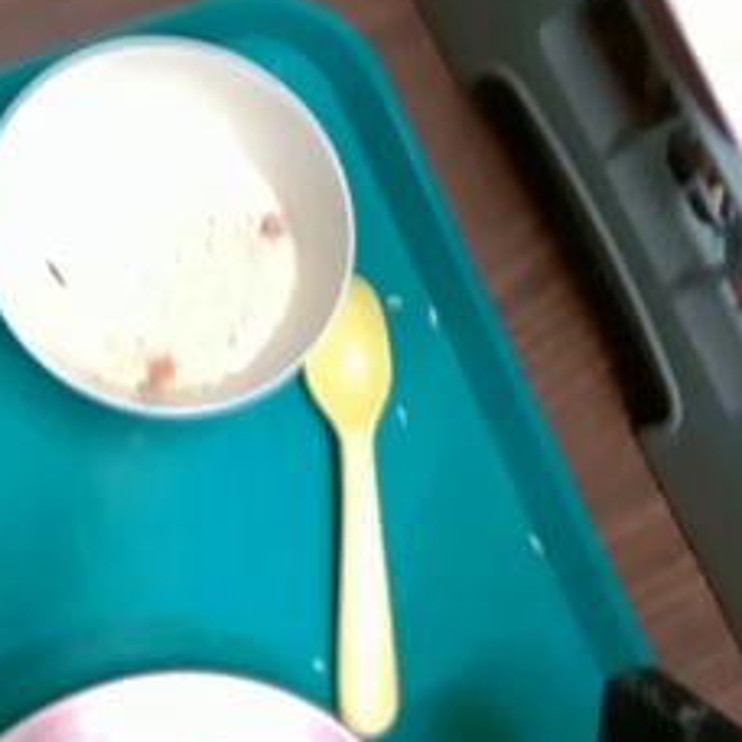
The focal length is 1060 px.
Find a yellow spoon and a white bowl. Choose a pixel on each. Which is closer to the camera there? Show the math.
Yellow spoon: at (349, 362), depth ≈ 37.9 cm
White bowl: at (131, 79), depth ≈ 34.4 cm
Depths: 34.4 < 37.9
Closer: white bowl
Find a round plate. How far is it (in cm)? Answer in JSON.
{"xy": [183, 720], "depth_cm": 34.3}
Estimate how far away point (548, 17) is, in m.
0.36
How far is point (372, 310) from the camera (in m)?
0.38
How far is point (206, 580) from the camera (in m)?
0.37
